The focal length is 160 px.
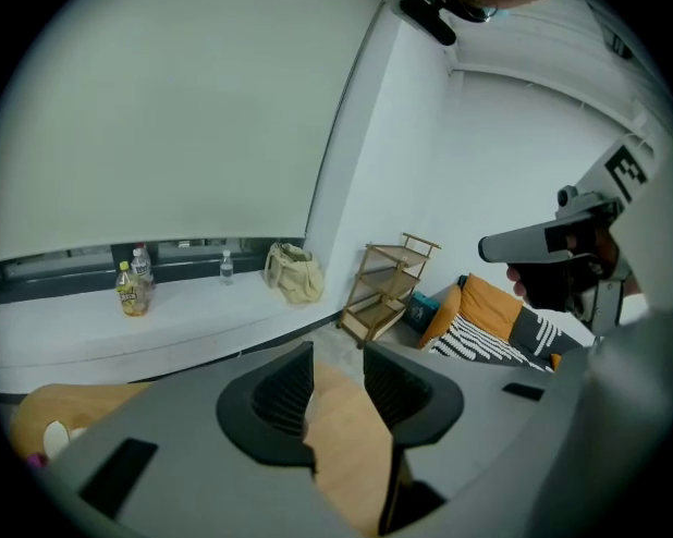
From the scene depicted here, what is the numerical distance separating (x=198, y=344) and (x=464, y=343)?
55.24 inches

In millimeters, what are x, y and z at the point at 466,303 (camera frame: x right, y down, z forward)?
(1061, 288, 1121)

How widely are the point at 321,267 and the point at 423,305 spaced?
3.606 ft

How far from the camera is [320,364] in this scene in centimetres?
44.6

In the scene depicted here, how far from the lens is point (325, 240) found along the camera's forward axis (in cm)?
90.6

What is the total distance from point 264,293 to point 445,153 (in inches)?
78.10

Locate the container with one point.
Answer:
[56, 437]

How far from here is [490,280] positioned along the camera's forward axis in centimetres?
116.1

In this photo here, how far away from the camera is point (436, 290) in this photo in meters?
1.507

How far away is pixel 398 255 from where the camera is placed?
3.472ft

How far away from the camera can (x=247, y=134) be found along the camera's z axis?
1.634 ft

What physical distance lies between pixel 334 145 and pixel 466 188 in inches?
51.33

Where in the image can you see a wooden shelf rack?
(391, 282)

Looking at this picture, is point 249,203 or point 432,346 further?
point 432,346

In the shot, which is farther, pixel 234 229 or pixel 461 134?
pixel 461 134

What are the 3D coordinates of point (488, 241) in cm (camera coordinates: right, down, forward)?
(14.5, -2.6, 12.1)

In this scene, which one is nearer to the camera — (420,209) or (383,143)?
(383,143)

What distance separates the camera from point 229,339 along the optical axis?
655 mm

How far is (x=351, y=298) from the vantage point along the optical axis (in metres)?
1.155
